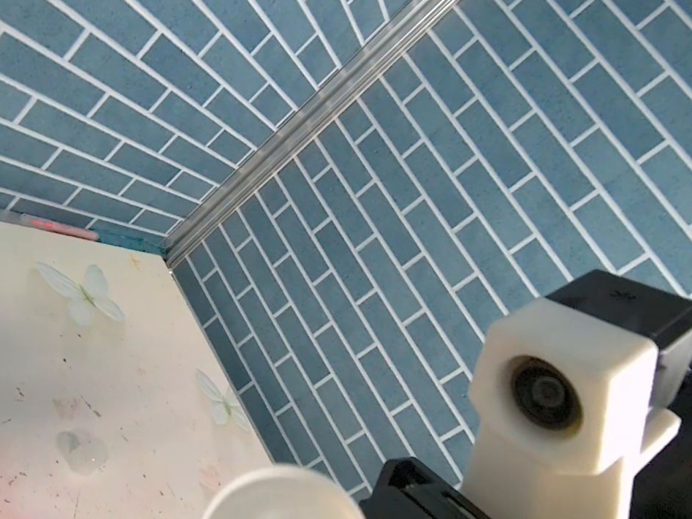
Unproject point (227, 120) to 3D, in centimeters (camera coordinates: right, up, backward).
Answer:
(-16.6, 17.1, -67.7)

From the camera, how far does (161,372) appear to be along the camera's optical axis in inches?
22.89

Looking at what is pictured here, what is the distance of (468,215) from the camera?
712mm

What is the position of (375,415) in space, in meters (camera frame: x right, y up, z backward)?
(0.039, -0.219, -0.717)

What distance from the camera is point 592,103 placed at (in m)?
0.688

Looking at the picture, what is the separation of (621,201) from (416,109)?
28.2 centimetres

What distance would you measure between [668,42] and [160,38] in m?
0.582

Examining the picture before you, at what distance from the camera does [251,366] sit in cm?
77.9

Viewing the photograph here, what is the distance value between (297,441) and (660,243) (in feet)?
1.755

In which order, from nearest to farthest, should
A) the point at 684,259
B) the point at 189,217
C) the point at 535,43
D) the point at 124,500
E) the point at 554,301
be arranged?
the point at 554,301
the point at 124,500
the point at 684,259
the point at 535,43
the point at 189,217

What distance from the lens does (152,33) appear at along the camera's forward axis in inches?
19.67

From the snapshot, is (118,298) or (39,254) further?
(118,298)

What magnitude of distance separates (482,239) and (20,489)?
0.598 m

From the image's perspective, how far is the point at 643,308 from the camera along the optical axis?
0.127 metres

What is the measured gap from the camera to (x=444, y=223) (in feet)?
2.360

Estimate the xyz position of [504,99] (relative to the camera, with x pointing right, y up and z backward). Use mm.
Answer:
(199, 188, -717)

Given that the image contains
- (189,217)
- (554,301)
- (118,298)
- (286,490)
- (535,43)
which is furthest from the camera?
(189,217)

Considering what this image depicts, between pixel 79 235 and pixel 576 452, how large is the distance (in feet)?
2.126

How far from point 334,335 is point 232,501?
0.688 meters

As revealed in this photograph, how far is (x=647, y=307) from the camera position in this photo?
0.128m

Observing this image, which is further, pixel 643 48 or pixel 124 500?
pixel 643 48

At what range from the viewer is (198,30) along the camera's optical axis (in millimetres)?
535

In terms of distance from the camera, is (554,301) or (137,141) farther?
(137,141)
